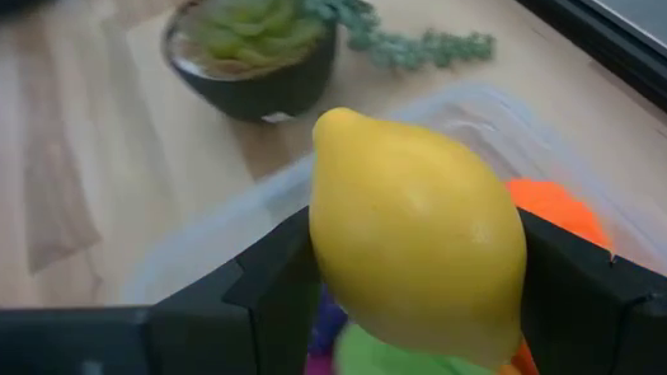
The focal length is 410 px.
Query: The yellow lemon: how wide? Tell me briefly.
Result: It measures about 4.4 cm.
